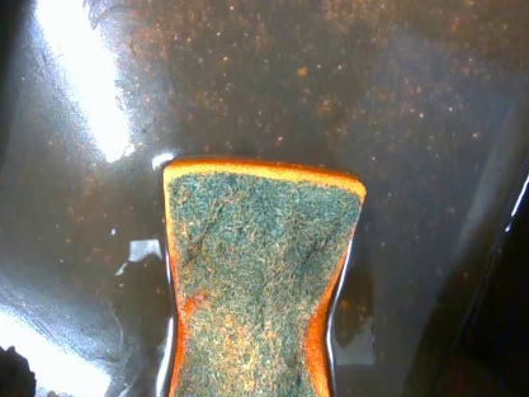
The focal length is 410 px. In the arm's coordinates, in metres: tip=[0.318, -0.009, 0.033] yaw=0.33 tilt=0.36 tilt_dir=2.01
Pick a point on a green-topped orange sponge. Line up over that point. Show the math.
Green-topped orange sponge: at (261, 305)
Going straight down, the gripper lands at: (237, 342)
Error right in the picture: about 0.007 m
Error up in the picture: about 0.011 m
Picture right, in the arm's axes = (cos(yaw), sin(yaw)) = (cos(0.33), sin(0.33)) = (0.946, 0.324)
Picture up, in the arm's axes = (-sin(yaw), cos(yaw)) = (-0.324, 0.946)
Move = error right * picture right + error up * picture up = 0.007 * (0.946, 0.324) + 0.011 * (-0.324, 0.946) = (0.003, 0.013) m
Goal = tip + move = (0.318, -0.009) + (0.003, 0.013) = (0.321, 0.004) m
Length of the move = sqrt(0.003^2 + 0.013^2) = 0.013 m
Lined up already (within 0.02 m)? 0.013 < 0.02, so yes
